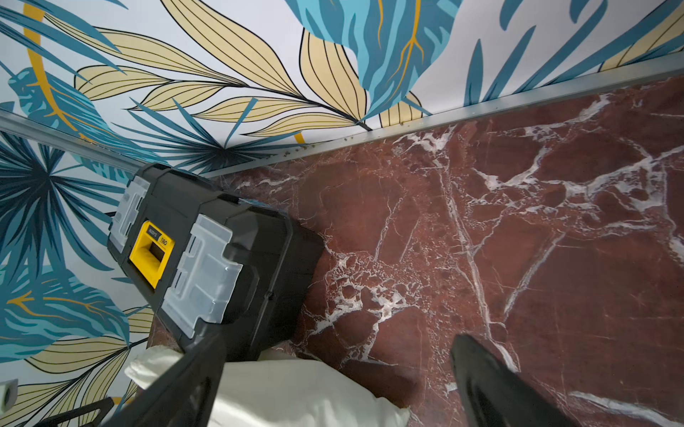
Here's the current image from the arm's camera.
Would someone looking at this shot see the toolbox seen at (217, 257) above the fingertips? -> yes
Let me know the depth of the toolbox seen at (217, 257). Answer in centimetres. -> approx. 29.9 cm
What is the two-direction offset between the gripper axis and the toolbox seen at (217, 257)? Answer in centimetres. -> left by 15.0 cm, down by 9.5 cm
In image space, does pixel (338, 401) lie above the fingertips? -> no
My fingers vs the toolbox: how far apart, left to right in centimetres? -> left by 15.0 cm
